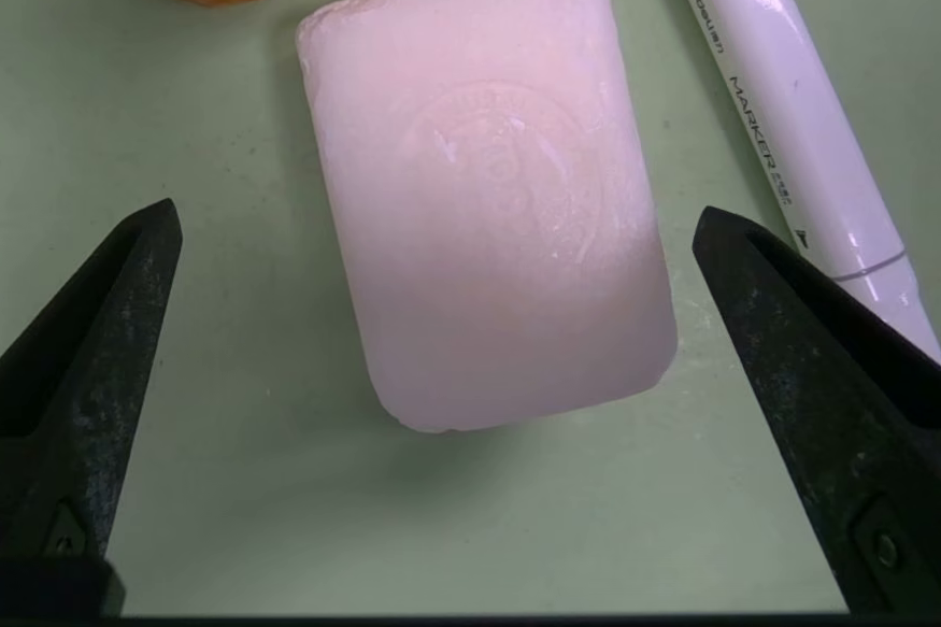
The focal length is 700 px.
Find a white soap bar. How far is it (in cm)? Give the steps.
Pixel: (461, 62)
Opposite edges: (335, 225), (643, 160)
Span in the image = sqrt((643 - 335)^2 + (225 - 160)^2) = 315 px
Real span ≈ 5.8 cm
Distance = focal length * real span / span in the image = 700 * 5.8 / 315 = 12.9 cm
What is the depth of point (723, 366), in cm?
15.3
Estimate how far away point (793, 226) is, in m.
0.145
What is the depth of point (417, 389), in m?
0.129
